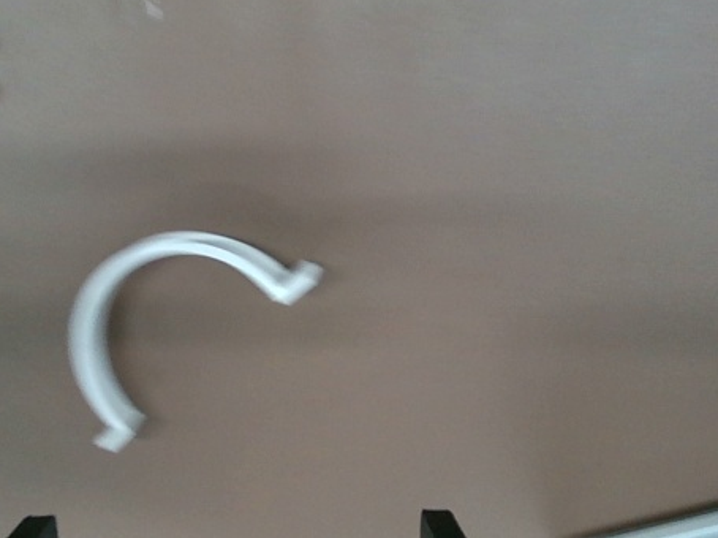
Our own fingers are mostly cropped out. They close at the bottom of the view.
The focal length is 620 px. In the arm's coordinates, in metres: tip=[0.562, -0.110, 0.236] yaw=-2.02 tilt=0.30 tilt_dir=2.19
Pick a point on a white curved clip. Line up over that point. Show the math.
White curved clip: pixel (285, 285)
Going straight down, the gripper lands at: (321, 258)
Gap right in the picture: about -0.020 m
Gap up in the picture: about -0.012 m
Picture right, in the arm's axes = (cos(yaw), sin(yaw)) = (cos(-2.02), sin(-2.02)) = (-0.434, -0.901)
Picture up, in the arm's axes = (-sin(yaw), cos(yaw)) = (0.901, -0.434)
Move = gap right * picture right + gap up * picture up = -0.020 * (-0.434, -0.901) + (-0.012) * (0.901, -0.434) = (-0.002, 0.023) m
New position = tip + move = (0.562, -0.110) + (-0.002, 0.023) = (0.560, -0.087) m
Length of the move = sqrt((-0.002)^2 + 0.023^2) = 0.023 m
Lined up to begin with (within 0.02 m)? 0.023 >= 0.02, so no
